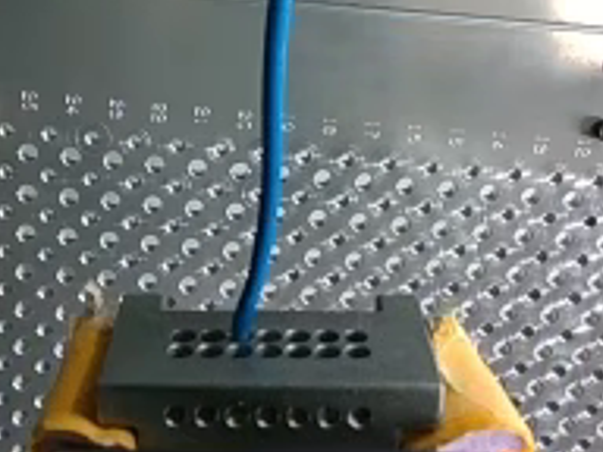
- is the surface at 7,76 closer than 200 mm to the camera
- no
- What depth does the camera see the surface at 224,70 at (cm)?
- 43.1 cm
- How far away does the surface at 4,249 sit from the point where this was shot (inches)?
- 17.9 in
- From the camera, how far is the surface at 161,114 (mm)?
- 436 mm
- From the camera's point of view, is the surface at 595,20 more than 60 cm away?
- no
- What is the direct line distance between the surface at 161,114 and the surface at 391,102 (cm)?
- 10.7 cm
